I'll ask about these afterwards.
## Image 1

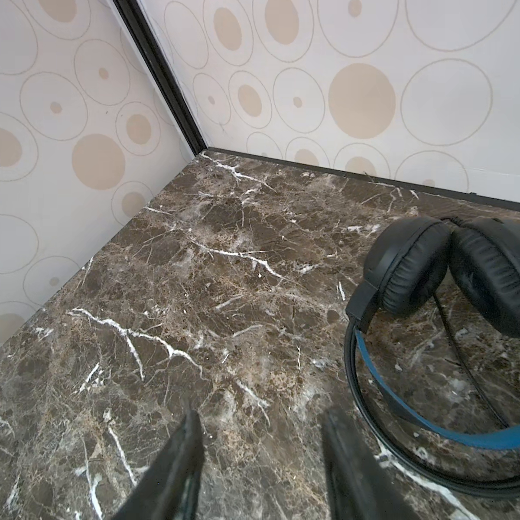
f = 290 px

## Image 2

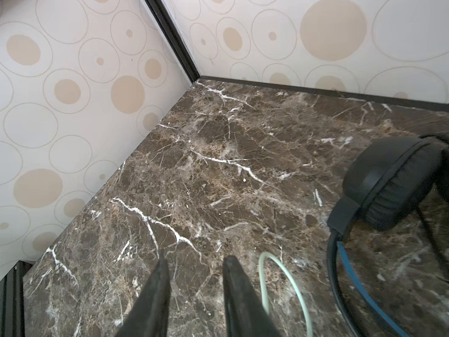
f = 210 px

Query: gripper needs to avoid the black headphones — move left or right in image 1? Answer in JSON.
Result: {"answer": "left"}
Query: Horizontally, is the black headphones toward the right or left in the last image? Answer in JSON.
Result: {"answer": "right"}
